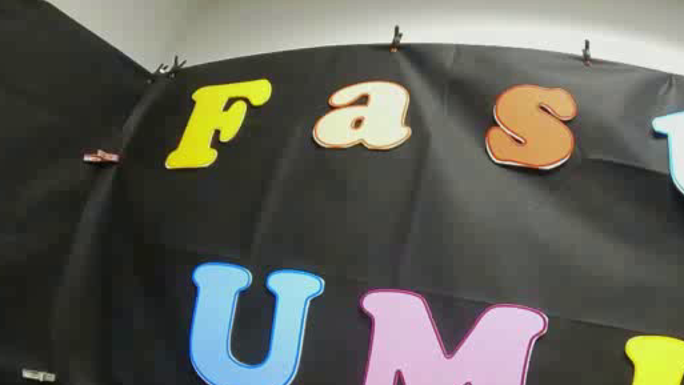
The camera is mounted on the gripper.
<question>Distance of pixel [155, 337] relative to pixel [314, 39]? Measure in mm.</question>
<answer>1120 mm</answer>
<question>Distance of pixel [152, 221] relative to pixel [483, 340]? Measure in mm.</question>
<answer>911 mm</answer>
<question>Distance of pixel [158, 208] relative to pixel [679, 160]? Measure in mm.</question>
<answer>1284 mm</answer>
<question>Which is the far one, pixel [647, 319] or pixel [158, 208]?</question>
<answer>Pixel [158, 208]</answer>
